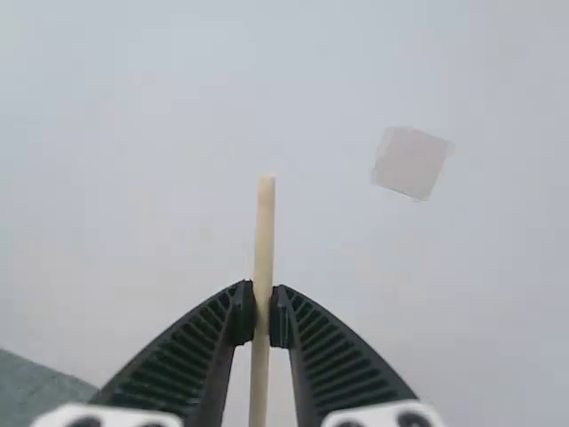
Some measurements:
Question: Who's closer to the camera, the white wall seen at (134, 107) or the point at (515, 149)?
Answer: The point at (515, 149).

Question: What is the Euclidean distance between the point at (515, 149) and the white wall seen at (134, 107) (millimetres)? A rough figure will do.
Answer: 367 millimetres.

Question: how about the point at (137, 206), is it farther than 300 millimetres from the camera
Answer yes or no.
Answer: Yes.

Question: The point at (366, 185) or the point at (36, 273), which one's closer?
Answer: The point at (366, 185).

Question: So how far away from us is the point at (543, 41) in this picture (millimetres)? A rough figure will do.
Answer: 336 millimetres.

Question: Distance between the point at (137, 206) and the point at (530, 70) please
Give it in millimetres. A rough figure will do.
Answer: 399 millimetres.

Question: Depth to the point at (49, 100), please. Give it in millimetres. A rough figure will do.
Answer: 429 millimetres.

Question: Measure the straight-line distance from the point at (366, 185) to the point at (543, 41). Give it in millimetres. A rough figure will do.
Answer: 189 millimetres.

